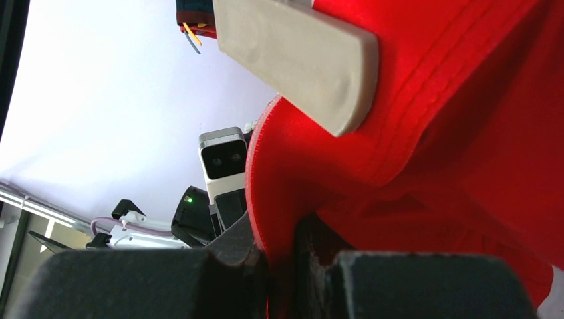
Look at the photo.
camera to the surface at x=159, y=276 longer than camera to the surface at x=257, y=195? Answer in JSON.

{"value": false}

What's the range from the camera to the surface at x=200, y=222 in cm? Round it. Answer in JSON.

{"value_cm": 33}

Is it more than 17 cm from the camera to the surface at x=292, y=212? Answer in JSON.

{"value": false}

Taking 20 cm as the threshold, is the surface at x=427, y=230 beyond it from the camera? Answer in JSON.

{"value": false}

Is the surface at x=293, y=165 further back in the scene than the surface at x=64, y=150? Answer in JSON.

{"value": false}

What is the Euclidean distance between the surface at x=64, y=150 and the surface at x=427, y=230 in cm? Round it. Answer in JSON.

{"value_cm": 97}

